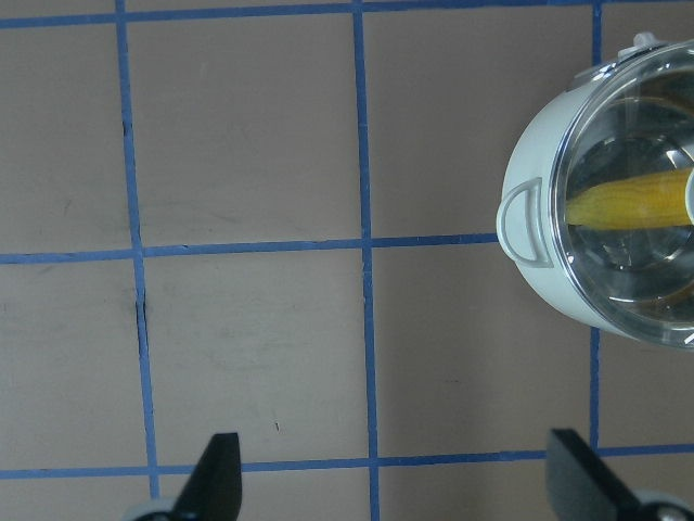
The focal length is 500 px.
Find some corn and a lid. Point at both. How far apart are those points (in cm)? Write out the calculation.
Corn: at (646, 201), depth ≈ 43.5 cm
Lid: at (622, 187), depth ≈ 44.0 cm
Gap across the image ≈ 2.2 cm
Depth gap = 44.0 - 43.5 = 0.5 cm
Distance = √(gap across the image² + depth gap²) = √(2.2² + 0.5²) = 2.3 cm
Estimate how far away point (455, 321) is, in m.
0.533
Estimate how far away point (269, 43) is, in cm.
50.8
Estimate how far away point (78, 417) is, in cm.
54.0
